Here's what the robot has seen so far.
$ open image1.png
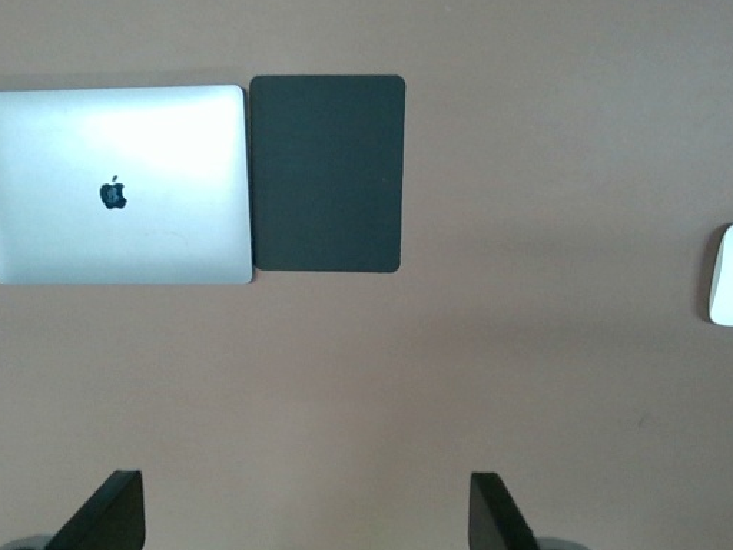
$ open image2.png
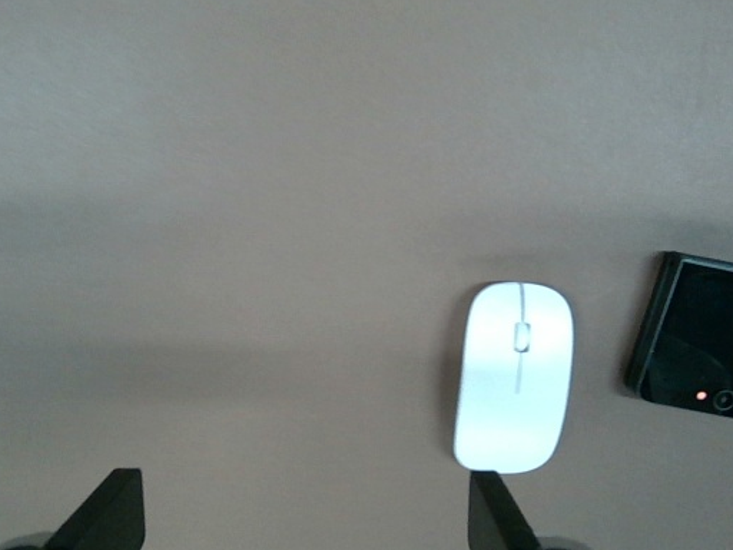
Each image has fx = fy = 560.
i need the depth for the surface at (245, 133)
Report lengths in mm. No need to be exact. 291 millimeters
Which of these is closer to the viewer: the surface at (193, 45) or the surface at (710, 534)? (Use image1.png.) The surface at (193, 45)
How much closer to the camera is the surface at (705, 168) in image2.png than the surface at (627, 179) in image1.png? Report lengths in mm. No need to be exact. 301 millimeters
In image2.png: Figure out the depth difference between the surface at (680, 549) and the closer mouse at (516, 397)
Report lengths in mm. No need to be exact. 47 millimeters
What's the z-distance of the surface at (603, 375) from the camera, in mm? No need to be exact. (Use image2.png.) 323 millimeters
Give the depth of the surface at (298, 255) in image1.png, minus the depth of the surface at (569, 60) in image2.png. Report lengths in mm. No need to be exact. 329 millimeters
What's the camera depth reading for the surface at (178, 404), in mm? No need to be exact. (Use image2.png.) 317 millimeters
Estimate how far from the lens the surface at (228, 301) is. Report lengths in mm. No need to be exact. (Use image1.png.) 629 millimeters
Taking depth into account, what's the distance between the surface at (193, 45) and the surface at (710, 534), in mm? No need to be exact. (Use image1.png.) 827 millimeters
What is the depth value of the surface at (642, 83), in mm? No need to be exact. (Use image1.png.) 585 millimeters
